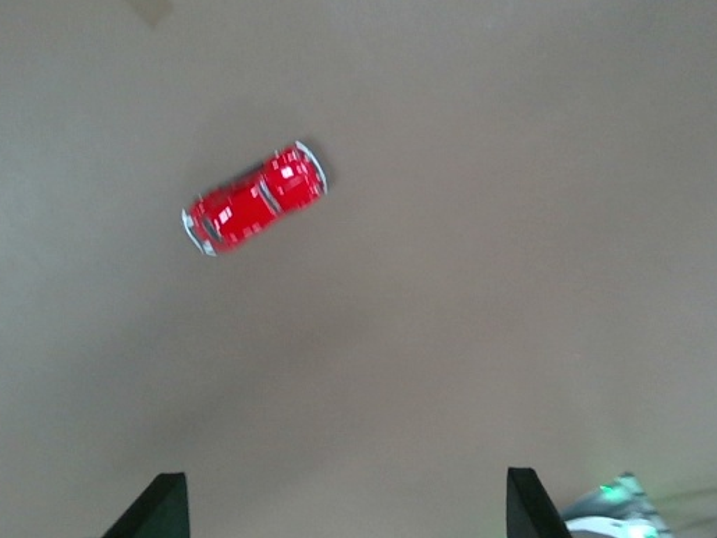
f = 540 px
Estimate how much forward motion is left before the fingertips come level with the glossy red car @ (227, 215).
Roughly 0.256 m ahead of the tips.
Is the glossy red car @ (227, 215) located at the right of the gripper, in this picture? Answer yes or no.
no
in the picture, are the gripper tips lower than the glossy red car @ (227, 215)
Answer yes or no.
Yes.
